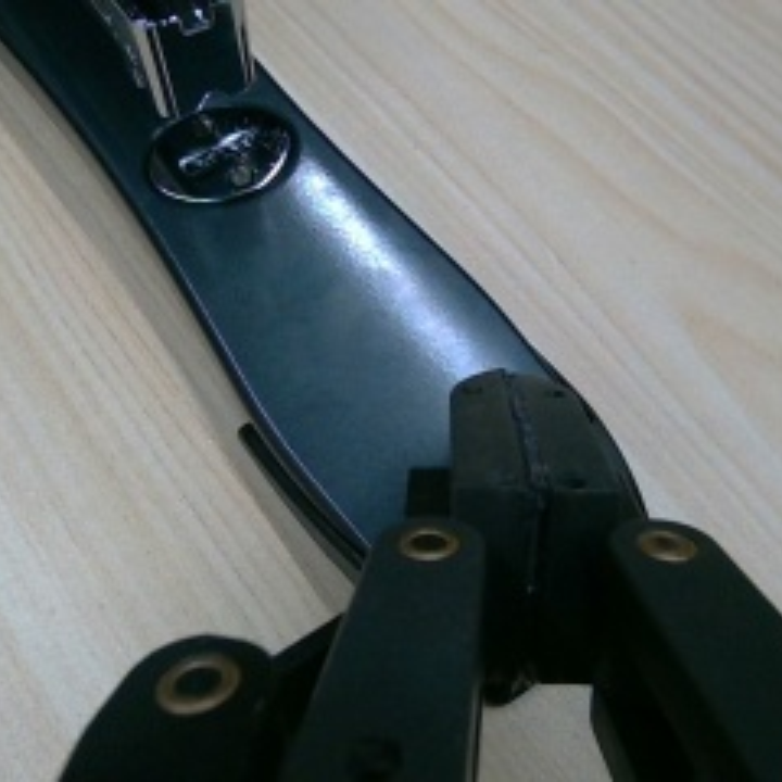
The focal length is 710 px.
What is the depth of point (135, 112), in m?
0.135
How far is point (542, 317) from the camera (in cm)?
14.5
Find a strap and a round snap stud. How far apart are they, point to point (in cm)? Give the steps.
Strap: at (324, 327), depth ~ 12.1 cm
Round snap stud: at (219, 154), depth ~ 13.3 cm
Gap across the image ~ 4.0 cm
Depth gap = 13.3 - 12.1 = 1.2 cm
Total distance = sqrt(gap across the image**2 + depth gap**2) = sqrt(4.0**2 + 1.2**2) = 4.2 cm
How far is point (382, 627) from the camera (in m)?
0.059
